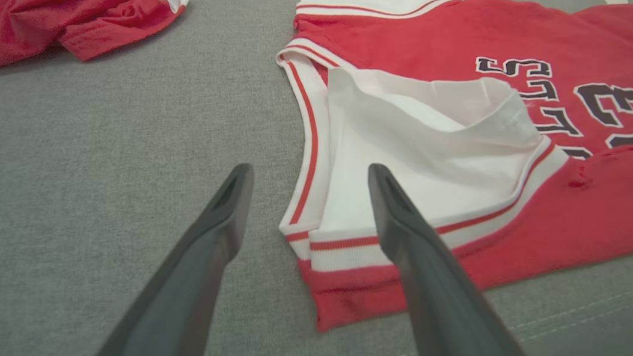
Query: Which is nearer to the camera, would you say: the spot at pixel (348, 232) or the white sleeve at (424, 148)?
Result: spot at pixel (348, 232)
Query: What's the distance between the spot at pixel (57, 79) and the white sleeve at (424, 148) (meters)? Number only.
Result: 0.256
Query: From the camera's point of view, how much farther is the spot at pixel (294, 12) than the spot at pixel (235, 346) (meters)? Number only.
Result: 0.149
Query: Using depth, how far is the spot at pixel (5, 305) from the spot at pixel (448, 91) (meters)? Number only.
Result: 0.243
